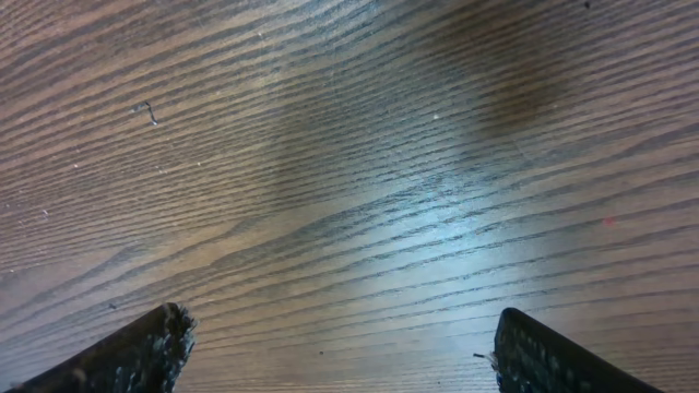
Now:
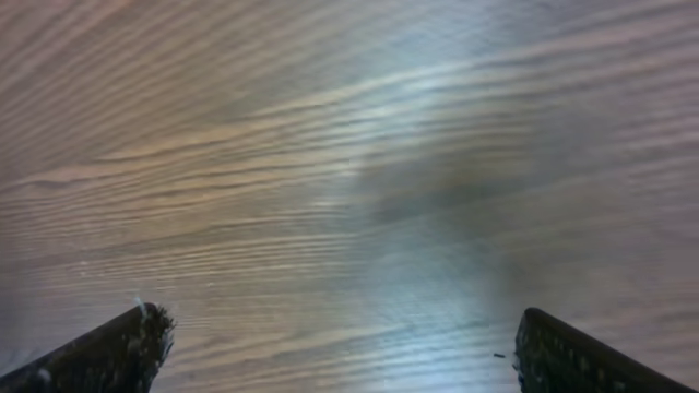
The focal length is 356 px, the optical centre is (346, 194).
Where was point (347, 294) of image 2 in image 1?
[308, 138]
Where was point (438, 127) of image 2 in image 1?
out of view
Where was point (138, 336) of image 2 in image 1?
on the gripper
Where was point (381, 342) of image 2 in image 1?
[381, 215]
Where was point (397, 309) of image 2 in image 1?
[403, 151]
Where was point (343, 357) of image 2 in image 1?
[321, 249]
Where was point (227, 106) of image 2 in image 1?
out of view
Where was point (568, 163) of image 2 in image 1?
out of view
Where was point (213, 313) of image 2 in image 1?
[102, 214]
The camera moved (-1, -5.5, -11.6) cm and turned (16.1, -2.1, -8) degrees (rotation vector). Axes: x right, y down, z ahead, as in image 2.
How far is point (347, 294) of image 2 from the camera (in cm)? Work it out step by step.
Same point in image 1: (308, 138)
Lens distortion: small
With the camera's turn undone = (308, 138) rotated by (-16.1, 2.1, 8) degrees = (322, 235)
Parallax in y = 235 - 294 = -59 px
Pixels from centre = 235 - 194 = 41 px
Depth = (focal length · move down - pixels from centre · move ahead) / parallax = (356 · (-5.5) - 41 · (-11.6)) / (-59) = (-1958 - (-475.6)) / (-59) = -1482.4 / (-59) = 25.1 cm
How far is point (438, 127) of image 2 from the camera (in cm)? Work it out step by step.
Same point in image 1: out of view, so can't triangulate
Depth ≈ 20.7 cm
